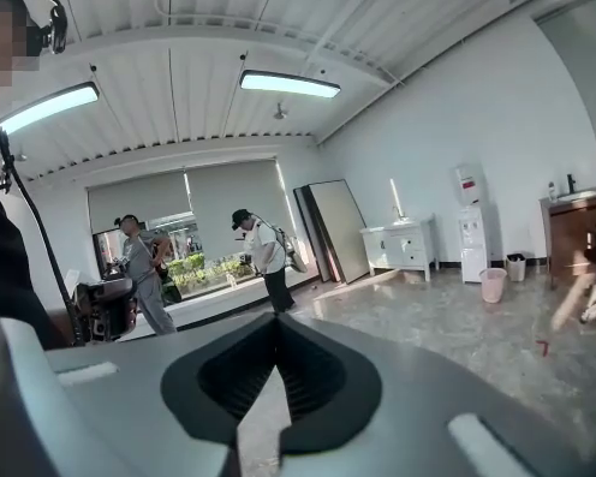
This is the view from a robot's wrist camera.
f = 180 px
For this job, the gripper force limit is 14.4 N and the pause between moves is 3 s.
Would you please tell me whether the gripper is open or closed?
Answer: It looks closed, with the tips meeting.
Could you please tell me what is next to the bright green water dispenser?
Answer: The water dispenser is white, not green; bins are beside it.
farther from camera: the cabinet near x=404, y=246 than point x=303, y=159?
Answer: No.
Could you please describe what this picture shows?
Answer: A wide-angle view from a gripper shows a bright room with people near a window with blinds, large panels leaning on the wall, cabinets, a water dispenser and bins on a shiny floor.
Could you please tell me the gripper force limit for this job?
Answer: 14.4 N
